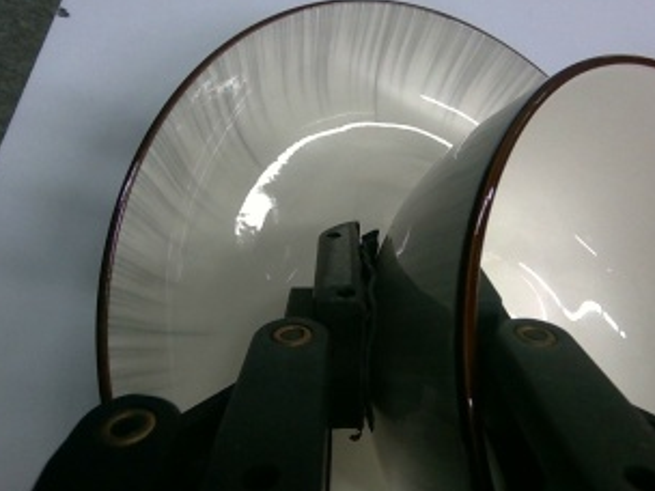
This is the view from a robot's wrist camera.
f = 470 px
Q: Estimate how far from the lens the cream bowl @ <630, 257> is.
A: 16.4 cm.
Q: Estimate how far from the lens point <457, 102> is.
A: 15.9 cm.
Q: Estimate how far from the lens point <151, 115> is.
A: 12.7 cm.
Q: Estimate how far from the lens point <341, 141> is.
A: 14.3 cm.
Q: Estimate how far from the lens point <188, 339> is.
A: 10.5 cm.
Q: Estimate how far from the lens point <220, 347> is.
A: 11.3 cm.
